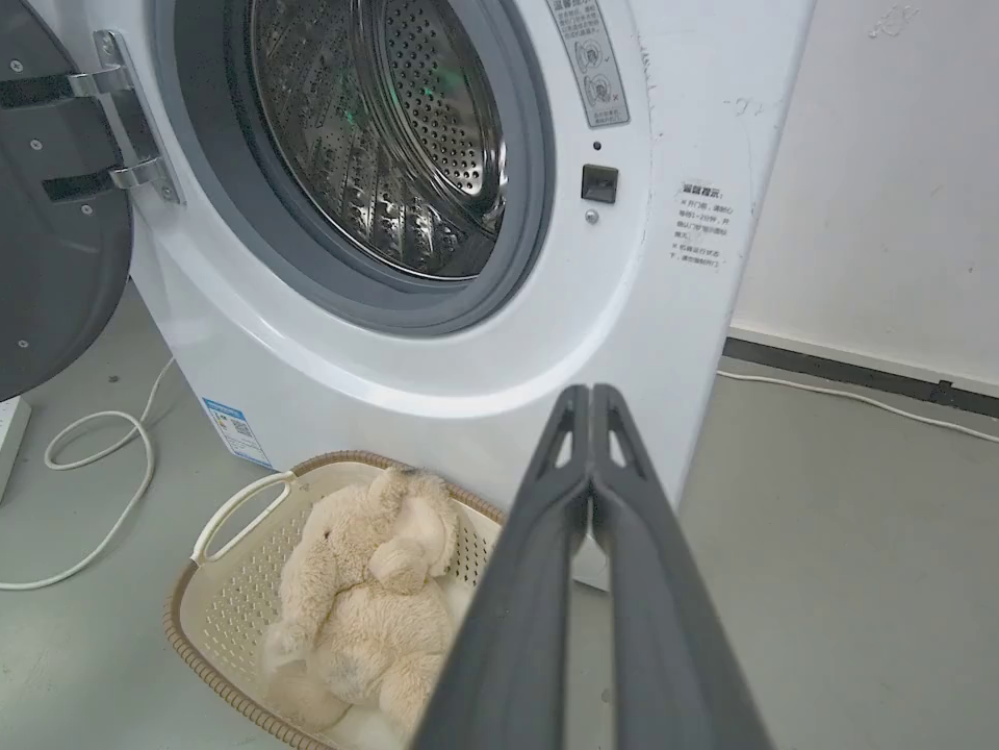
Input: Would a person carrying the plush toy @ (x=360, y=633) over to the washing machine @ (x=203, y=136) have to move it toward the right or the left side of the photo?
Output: Left
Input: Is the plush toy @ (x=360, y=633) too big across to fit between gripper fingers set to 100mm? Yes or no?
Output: Yes
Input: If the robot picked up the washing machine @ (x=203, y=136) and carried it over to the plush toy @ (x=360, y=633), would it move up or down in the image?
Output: Down
